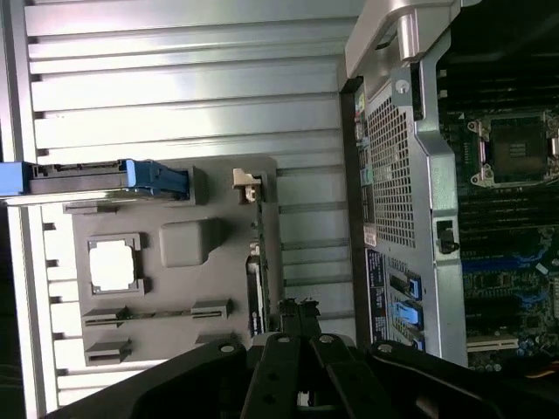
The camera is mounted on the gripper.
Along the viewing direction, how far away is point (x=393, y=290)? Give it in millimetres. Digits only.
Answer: 341
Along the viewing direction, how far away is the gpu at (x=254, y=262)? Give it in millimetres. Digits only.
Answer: 296
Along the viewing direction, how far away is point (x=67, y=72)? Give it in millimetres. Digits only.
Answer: 366
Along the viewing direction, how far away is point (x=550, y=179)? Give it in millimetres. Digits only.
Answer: 353
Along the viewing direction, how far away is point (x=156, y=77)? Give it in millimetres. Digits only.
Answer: 366
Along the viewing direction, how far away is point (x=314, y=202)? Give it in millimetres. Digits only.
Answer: 369
